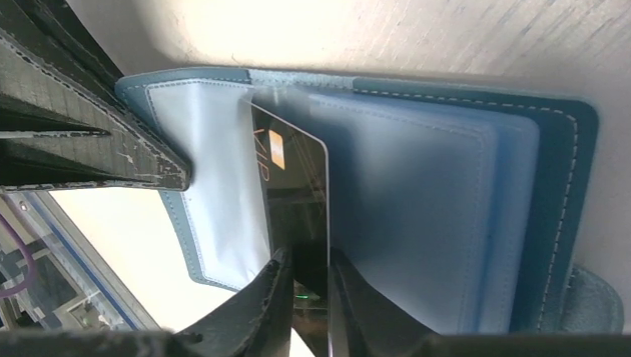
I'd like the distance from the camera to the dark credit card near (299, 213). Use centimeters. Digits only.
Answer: 14.1
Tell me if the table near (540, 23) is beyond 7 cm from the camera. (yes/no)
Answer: Yes.
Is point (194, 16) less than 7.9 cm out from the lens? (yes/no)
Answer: No.
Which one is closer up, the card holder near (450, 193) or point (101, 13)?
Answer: card holder near (450, 193)
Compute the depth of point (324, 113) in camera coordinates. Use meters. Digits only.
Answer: 0.129
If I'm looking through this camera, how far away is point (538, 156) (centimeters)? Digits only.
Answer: 9.8
